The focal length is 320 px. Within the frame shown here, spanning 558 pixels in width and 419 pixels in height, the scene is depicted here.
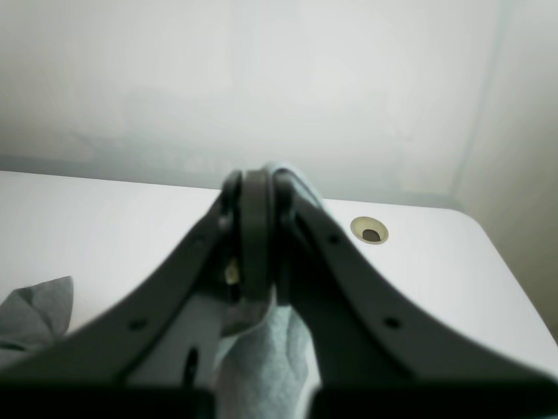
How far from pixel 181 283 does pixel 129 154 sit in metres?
0.703

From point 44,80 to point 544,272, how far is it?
1.278 meters

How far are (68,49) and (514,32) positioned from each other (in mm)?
751

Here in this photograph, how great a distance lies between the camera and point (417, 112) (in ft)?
1.991

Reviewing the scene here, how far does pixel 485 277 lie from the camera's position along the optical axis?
1.737 feet

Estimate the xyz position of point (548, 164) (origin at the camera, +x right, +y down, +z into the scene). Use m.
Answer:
(0.553, -0.093, 0.670)

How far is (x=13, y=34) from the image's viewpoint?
1.765 ft

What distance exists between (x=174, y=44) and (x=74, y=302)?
1.440ft

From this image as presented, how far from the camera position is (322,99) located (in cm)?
59.6

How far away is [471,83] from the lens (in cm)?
57.2

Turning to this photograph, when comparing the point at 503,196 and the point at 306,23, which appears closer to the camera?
the point at 306,23

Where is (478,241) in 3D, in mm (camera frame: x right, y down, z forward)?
(361, 58, 591)

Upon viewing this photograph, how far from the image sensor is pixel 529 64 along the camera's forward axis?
0.548m

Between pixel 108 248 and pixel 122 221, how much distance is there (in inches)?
2.29

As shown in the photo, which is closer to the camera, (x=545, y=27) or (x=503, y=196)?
(x=545, y=27)

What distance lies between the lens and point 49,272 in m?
0.444

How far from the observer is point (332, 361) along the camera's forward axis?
7.7cm

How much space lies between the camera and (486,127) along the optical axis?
24.52 inches

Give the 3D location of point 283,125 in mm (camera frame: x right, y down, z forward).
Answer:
(8, -166, 631)

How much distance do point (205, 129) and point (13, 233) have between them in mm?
372

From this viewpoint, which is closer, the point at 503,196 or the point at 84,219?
the point at 84,219
